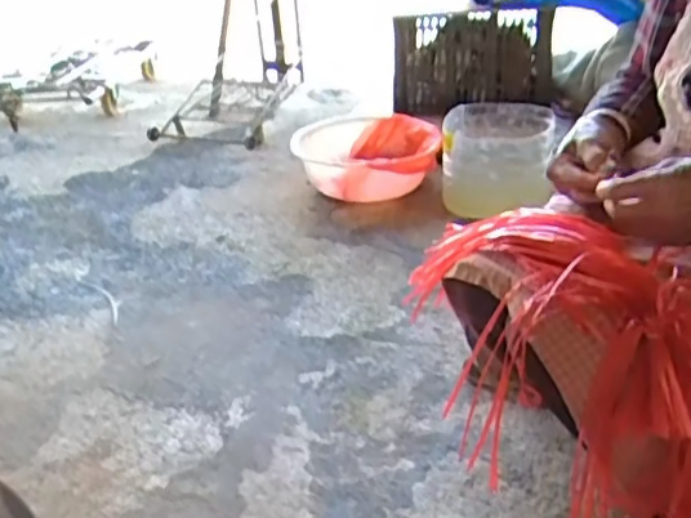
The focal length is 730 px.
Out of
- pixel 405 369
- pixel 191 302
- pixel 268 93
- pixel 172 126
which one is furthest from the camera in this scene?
pixel 268 93

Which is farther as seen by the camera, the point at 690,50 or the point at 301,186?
the point at 301,186

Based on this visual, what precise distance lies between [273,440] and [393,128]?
997mm

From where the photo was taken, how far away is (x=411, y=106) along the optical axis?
80.64 inches

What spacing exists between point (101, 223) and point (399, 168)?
69.4 cm

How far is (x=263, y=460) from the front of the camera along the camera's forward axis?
100.5 cm

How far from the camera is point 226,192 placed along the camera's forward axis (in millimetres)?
1774

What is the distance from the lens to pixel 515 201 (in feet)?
5.411

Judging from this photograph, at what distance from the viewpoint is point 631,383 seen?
64.6cm

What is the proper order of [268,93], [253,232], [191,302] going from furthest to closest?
1. [268,93]
2. [253,232]
3. [191,302]

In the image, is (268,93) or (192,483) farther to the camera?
(268,93)

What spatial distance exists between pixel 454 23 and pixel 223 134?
2.283ft

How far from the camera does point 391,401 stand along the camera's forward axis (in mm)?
1092

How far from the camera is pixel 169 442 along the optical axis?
104.2 centimetres

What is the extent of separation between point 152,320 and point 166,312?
3.3 centimetres

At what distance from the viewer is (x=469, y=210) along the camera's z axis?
166.6cm

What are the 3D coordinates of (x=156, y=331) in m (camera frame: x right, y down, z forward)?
(-0.334, 0.129, 1.283)

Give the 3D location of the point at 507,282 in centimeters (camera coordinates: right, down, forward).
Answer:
(15.8, 2.3, 71.0)

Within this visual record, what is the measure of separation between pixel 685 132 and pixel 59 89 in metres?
1.954

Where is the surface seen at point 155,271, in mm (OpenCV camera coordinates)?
(-380, 24, 1452)

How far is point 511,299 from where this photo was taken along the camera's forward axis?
2.289 ft

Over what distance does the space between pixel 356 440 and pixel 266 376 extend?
0.209m

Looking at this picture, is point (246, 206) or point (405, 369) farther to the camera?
point (246, 206)
